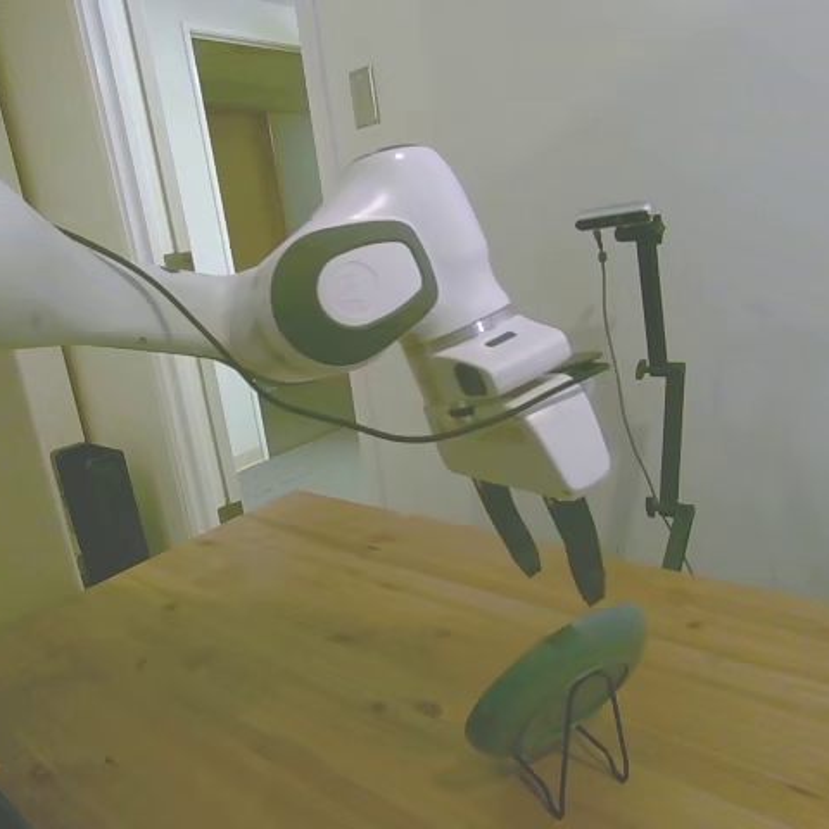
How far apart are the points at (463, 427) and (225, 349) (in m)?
0.19
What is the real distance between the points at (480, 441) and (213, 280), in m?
0.23
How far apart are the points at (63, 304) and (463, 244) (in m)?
0.26
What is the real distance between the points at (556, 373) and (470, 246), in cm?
10.6
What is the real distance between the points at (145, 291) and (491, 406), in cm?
25.3
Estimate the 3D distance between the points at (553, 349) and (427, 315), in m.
0.09
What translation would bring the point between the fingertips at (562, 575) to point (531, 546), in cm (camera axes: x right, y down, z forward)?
-1.7, -1.6, 3.6
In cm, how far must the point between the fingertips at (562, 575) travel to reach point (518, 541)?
4.8
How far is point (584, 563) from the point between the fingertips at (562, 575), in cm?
5.9
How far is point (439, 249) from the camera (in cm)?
45.2
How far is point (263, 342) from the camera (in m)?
0.46
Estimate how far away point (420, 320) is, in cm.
44.4
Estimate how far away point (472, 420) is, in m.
0.52
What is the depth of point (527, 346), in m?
0.43
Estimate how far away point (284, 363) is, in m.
0.46
